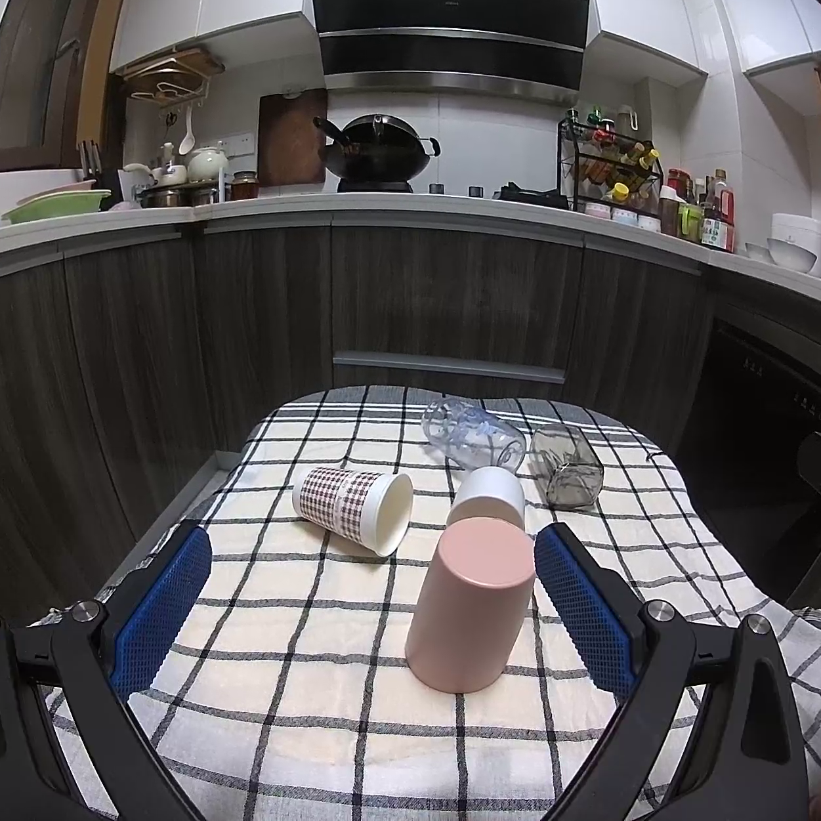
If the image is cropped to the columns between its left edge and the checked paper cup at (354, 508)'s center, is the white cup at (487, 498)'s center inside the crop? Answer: no
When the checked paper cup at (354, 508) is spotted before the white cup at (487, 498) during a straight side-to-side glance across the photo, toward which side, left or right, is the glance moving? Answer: right
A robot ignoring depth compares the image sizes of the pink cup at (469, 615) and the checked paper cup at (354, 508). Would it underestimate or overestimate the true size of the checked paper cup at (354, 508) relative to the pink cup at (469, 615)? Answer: underestimate
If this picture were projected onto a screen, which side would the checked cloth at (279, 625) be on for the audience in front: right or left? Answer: left
